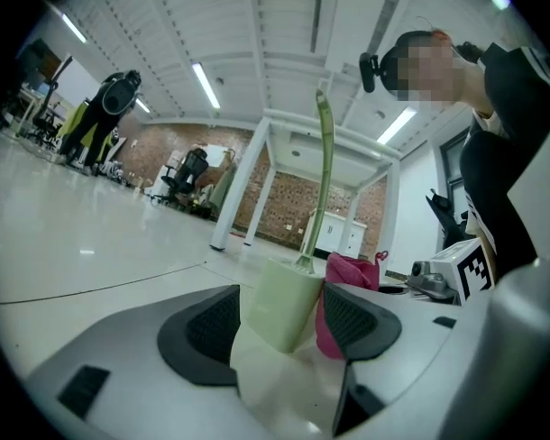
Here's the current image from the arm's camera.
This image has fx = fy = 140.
The point at <193, 191> lies at roughly 2.35 metres from the camera.
Measured from the camera, the point at <261, 114> is 2.99 metres away.
The estimated depth of the point at <297, 207> from the camera is 2.80 metres.
Relative to the camera, the point at <340, 209> sits at a depth of 2.75 metres.
From the viewpoint of this photo, the point at <211, 220> is 2.81 metres away.
Looking at the point at <185, 166> and the point at <159, 193>, the one further back is the point at <159, 193>.
